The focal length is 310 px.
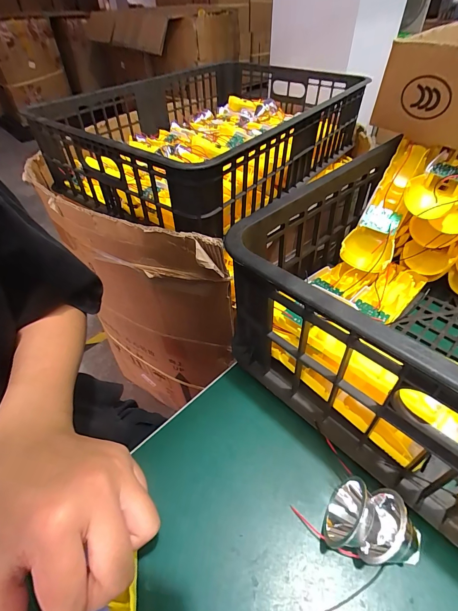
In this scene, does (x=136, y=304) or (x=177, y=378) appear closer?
(x=136, y=304)

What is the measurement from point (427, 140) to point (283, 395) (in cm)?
31.1

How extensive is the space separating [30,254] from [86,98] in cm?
45.9

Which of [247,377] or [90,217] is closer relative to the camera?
[247,377]

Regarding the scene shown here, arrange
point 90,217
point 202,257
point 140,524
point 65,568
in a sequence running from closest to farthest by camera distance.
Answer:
point 65,568, point 140,524, point 202,257, point 90,217

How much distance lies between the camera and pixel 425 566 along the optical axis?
199 mm

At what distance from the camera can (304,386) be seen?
0.896 feet

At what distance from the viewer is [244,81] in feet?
2.616

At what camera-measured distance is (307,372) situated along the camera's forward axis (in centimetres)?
26.7

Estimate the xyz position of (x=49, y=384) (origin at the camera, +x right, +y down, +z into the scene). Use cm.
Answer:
(-14.1, 6.3, 24.5)

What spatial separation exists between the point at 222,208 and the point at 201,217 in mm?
34

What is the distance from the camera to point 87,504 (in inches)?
6.32

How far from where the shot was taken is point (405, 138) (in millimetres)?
350

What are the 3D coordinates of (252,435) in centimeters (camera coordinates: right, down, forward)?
(2.0, 11.2, 26.6)

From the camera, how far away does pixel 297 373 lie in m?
0.275

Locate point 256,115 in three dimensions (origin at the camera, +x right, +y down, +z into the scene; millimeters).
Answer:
(62, -422, 689)

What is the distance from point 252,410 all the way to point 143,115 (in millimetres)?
664

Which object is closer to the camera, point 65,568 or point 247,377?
point 65,568

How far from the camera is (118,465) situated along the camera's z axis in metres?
0.188

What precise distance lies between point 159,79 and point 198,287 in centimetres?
52.7

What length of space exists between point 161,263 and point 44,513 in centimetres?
35.0

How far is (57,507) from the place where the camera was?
0.151 m

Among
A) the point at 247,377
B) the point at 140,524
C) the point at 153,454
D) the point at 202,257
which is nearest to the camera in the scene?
the point at 140,524
